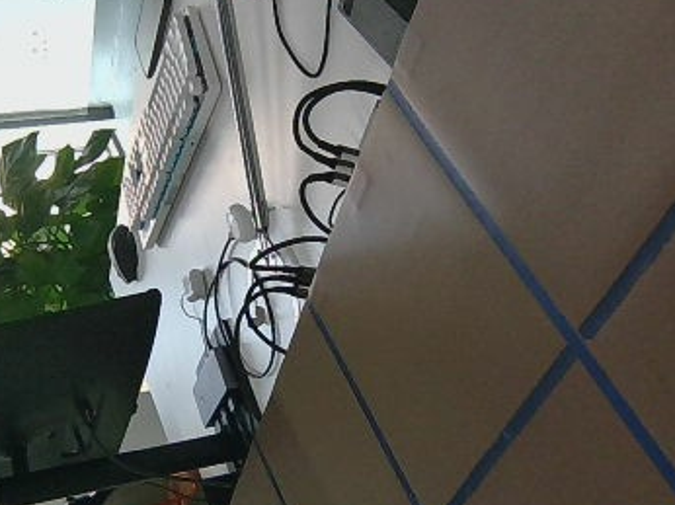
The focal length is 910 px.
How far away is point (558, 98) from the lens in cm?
50.9

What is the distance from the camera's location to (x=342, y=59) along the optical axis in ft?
2.762

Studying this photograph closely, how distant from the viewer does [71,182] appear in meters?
2.915

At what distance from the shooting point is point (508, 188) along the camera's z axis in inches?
21.84

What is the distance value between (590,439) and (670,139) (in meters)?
0.177

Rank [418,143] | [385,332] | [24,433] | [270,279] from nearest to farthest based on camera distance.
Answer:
[418,143]
[385,332]
[270,279]
[24,433]

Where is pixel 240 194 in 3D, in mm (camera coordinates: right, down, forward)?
(-117, -71, 1095)

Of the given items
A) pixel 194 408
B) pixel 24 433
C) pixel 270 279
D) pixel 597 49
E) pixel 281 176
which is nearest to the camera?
pixel 597 49

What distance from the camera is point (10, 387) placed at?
100.4cm

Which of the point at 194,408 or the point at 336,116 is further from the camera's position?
the point at 194,408

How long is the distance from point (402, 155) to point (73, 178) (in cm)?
246.2

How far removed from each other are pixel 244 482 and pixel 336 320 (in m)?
0.340

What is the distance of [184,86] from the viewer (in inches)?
44.86

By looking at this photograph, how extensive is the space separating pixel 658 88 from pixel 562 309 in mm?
137

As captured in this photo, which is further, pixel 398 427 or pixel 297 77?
pixel 297 77

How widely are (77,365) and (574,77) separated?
71.8cm

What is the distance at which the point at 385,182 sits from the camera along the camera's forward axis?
67.3 cm

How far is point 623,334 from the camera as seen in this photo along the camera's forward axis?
1.610ft

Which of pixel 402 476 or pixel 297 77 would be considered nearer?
pixel 402 476

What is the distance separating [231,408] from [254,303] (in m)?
0.181

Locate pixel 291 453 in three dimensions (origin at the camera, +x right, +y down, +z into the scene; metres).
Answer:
(-0.045, 0.200, 0.894)

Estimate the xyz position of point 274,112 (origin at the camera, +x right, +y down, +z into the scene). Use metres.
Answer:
(-0.069, -0.152, 0.988)

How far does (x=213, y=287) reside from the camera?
1216mm
